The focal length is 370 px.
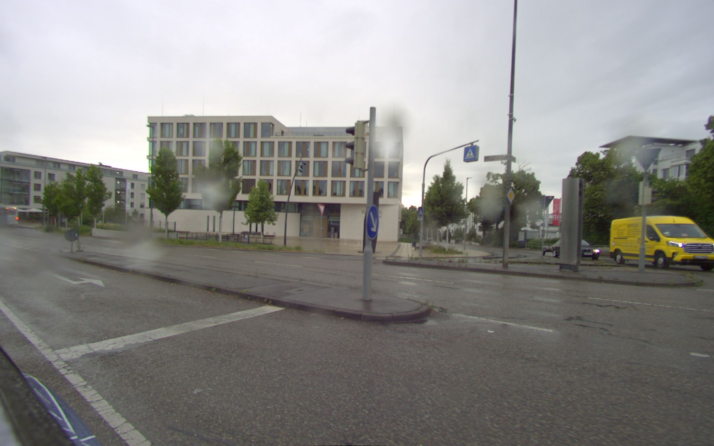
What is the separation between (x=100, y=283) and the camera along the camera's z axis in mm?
9463

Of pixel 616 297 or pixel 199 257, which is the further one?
pixel 199 257

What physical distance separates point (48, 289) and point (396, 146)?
57.3m

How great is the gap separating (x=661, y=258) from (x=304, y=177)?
53.6m

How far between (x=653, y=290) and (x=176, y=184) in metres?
33.1

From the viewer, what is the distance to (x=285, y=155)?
2578 inches

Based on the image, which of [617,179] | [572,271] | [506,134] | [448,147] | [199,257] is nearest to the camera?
[572,271]

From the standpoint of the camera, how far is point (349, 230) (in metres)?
65.2

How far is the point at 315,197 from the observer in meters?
64.2

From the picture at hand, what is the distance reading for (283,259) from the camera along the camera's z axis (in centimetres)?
1619

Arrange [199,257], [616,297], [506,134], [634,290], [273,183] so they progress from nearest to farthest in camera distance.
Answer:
[616,297]
[634,290]
[506,134]
[199,257]
[273,183]

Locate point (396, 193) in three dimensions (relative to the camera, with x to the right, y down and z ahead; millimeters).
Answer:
(7712, -4732, 63122)

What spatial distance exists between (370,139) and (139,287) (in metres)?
6.50

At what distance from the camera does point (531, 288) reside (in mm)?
8544

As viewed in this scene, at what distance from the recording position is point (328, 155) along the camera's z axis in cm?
6381

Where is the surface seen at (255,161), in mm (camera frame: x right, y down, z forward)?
(-17009, -10376, 65538)

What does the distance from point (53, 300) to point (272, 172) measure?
59916 millimetres

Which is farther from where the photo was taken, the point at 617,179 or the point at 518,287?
the point at 617,179

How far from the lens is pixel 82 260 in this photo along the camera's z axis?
14.8 metres

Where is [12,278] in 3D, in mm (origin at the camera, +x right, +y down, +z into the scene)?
(-9467, 1553, 10346)

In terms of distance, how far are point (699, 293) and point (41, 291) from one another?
14.4 meters

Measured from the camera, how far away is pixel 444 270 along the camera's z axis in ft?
39.7

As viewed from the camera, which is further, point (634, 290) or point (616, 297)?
point (634, 290)
